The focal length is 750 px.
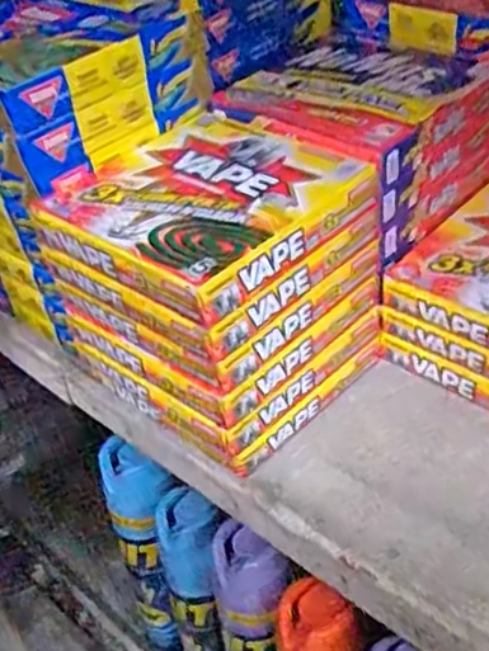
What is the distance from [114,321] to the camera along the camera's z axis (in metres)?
0.41

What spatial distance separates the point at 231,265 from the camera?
34.0cm

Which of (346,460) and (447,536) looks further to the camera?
(346,460)

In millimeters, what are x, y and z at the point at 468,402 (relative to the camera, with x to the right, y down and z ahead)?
(136, 47, 451)

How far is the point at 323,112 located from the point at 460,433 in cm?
20.3

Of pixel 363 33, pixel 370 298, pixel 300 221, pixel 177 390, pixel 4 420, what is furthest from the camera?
pixel 4 420

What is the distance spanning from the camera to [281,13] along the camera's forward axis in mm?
508

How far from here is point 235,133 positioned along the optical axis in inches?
17.49

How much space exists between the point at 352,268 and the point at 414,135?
8.1 cm

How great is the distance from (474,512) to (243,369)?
14.5 cm

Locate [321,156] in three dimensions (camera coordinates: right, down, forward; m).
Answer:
(0.042, -0.091, 0.411)

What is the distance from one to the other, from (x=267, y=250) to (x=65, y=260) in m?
0.12

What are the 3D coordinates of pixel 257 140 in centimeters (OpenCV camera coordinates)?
(0.7, -10.6, 43.4)

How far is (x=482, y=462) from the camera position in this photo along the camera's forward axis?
41.6 cm

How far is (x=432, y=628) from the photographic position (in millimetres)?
335

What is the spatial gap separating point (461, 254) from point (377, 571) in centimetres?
19.8

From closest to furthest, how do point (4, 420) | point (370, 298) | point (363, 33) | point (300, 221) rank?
point (300, 221) → point (370, 298) → point (363, 33) → point (4, 420)

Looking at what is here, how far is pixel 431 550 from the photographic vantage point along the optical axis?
375 mm

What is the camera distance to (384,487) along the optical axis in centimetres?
40.7

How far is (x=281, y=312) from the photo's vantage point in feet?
1.26

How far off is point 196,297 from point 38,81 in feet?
0.47

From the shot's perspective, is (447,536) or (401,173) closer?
(447,536)

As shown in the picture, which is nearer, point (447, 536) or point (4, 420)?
point (447, 536)
